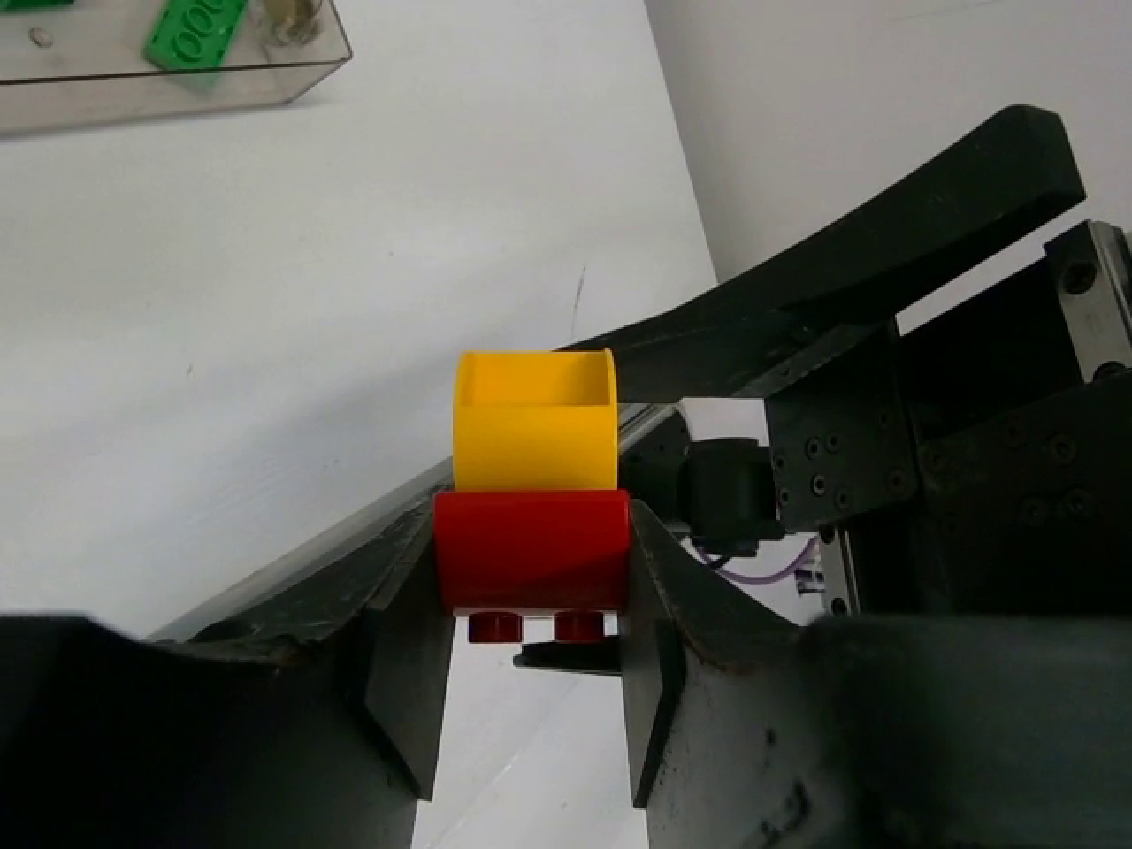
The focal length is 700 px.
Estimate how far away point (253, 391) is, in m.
0.369
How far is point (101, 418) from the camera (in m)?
0.316
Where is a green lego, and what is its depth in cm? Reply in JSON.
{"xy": [195, 34], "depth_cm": 34.2}
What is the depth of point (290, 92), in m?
0.380
